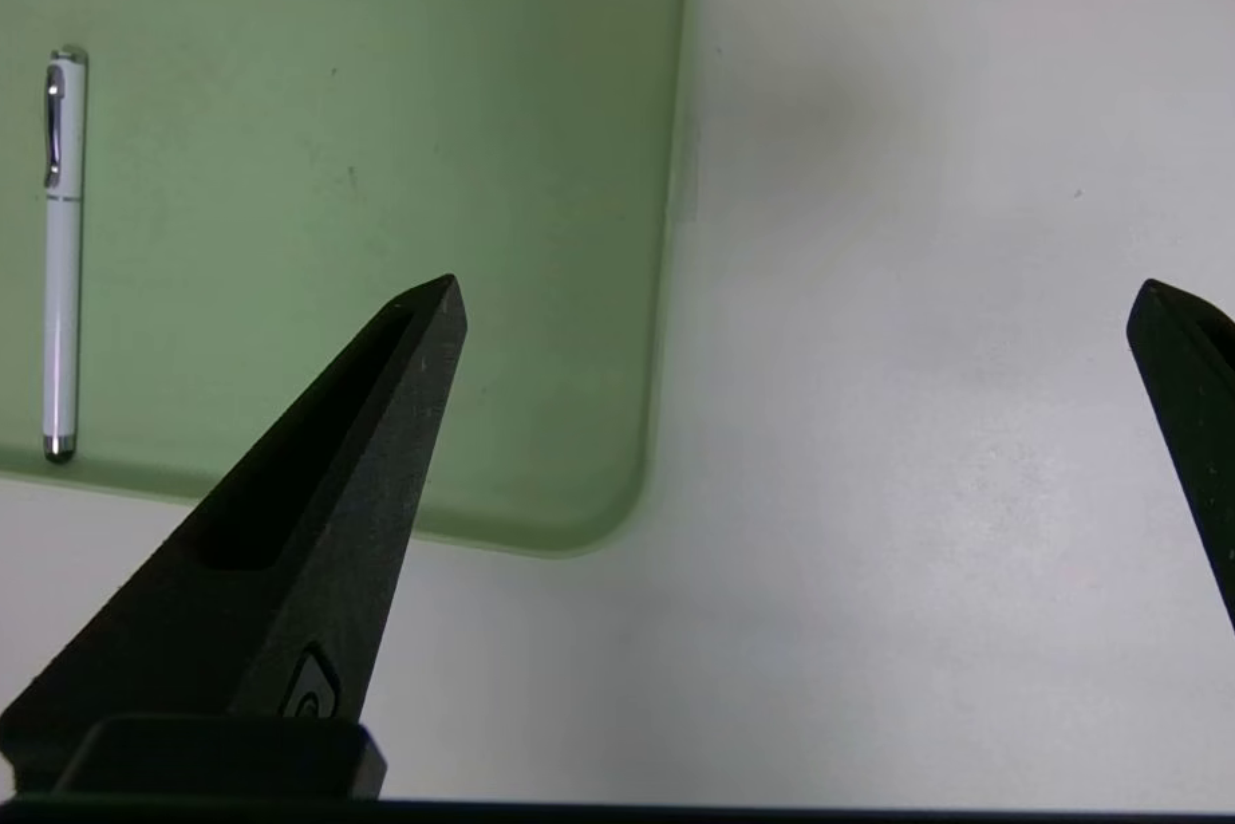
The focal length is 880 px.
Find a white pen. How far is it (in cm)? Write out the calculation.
Pixel: (62, 260)
Opposite edges: (55, 461), (67, 49)
Size in pixels = √((67 - 55)² + (461 - 49)²) = 412 px
Real size ≈ 13.9 cm
Depth = focal length × real size / size in pixels = 880 × 13.9 / 412 = 29.7 cm
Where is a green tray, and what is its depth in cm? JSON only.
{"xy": [390, 62], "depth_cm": 28.0}
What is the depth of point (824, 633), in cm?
28.4
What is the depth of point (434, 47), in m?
0.28
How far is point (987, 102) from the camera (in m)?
0.27
